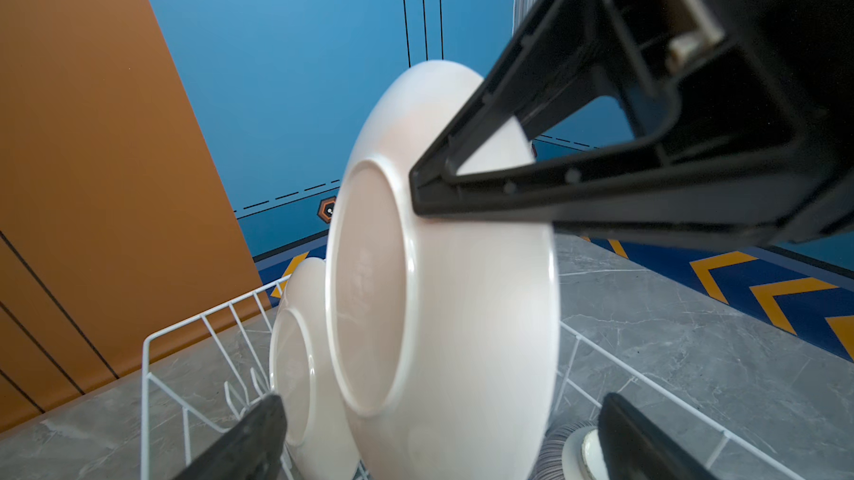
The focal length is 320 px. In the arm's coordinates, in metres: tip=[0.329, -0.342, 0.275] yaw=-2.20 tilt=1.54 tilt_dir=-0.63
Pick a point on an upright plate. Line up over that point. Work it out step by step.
Upright plate: at (444, 306)
Spot straight below the gripper: (441, 414)
Error right in the image ≈ 0.002 m
Error up in the image ≈ 0.013 m
Image right, in the arm's axes = (cos(yaw), sin(yaw)) = (cos(-2.20), sin(-2.20)) = (-0.589, -0.808)
Image up, in the arm's axes = (-sin(yaw), cos(yaw)) = (0.808, -0.589)
Move = error right * image right + error up * image up = 0.002 * (-0.589, -0.808) + 0.013 * (0.808, -0.589) = (0.009, -0.009) m
New position = tip + move = (0.329, -0.342) + (0.009, -0.009) = (0.338, -0.351) m
Length of the move = sqrt(0.009^2 + (-0.009)^2) = 0.013 m
Lined up already (within 0.02 m)? 0.013 < 0.02, so yes
